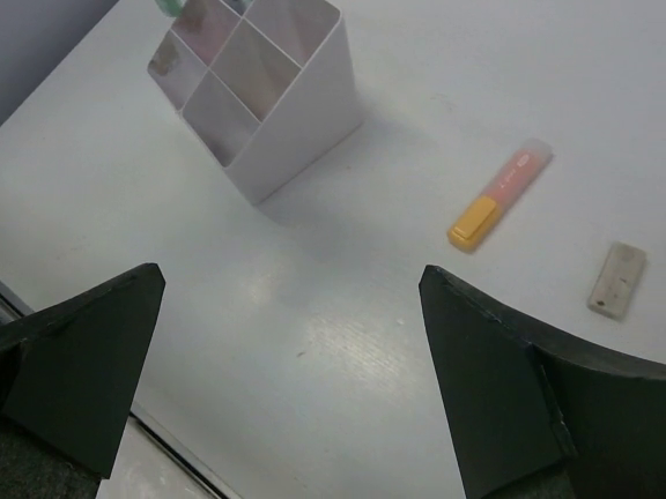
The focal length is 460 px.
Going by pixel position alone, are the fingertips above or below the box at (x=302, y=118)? Below.
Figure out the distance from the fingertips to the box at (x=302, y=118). 26.6 centimeters.
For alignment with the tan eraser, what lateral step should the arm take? 22.7 centimeters right.
